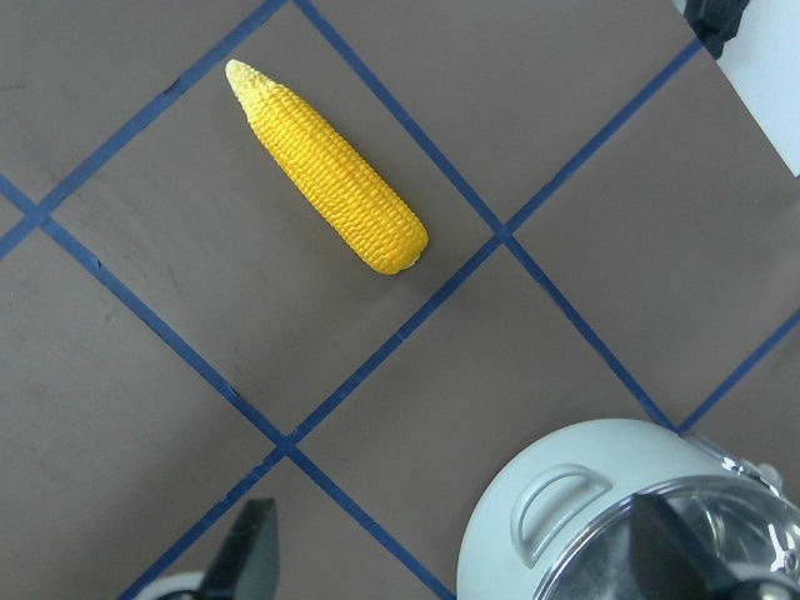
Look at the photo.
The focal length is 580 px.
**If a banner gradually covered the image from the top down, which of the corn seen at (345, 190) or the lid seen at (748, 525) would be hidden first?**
The corn.

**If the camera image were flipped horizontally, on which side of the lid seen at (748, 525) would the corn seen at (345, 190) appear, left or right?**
Right.

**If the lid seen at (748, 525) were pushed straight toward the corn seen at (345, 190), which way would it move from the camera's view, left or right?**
Left.

